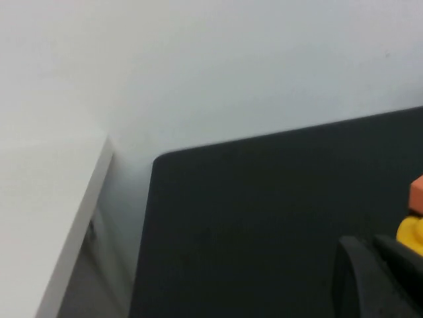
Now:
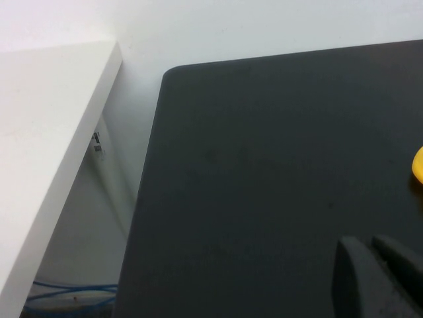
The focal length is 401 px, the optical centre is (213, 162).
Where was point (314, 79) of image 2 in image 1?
[296, 155]
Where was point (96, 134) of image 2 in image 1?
[91, 222]
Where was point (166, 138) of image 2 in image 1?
[160, 225]
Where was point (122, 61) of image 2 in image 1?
[114, 152]
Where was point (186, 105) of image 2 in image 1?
[177, 189]
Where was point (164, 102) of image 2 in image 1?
[156, 188]
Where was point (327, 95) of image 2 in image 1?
[310, 170]
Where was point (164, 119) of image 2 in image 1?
[157, 206]
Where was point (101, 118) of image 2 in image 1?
[96, 207]
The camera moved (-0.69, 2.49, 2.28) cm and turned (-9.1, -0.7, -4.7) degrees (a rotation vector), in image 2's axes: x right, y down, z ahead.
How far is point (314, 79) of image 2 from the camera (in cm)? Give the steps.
Same point in image 1: (296, 155)
Lens distortion: small
With the camera's turn undone = (296, 155) rotated by (9.1, 0.7, 4.7) degrees = (305, 98)
Shift in y = 98 - 79 = 19 px
Pixels from centre = 98 - 162 = -64 px
Depth = (focal length * move down - pixels from centre * move ahead) / shift = (401 * 2.49 - (-64) * 2.28) / 19 = (998.49 - (-145.92)) / 19 = 1144.41 / 19 = 60.2 cm
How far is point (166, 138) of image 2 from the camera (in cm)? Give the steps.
Same point in image 1: (160, 225)
Lens distortion: small
With the camera's turn undone = (160, 225) rotated by (9.1, 0.7, 4.7) degrees = (163, 157)
Shift in y = 157 - 138 = 19 px
Pixels from centre = 157 - 162 = -5 px
Depth = (focal length * move down - pixels from centre * move ahead) / shift = (401 * 2.49 - (-5) * 2.28) / 19 = (998.49 - (-11.4)) / 19 = 1009.89 / 19 = 53.2 cm
